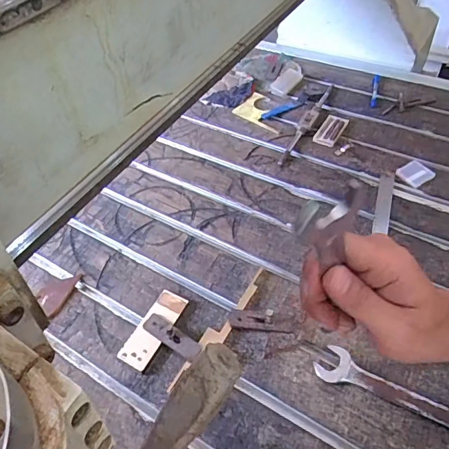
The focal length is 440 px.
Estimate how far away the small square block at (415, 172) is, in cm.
89.1
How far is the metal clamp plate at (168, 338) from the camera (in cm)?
67.0
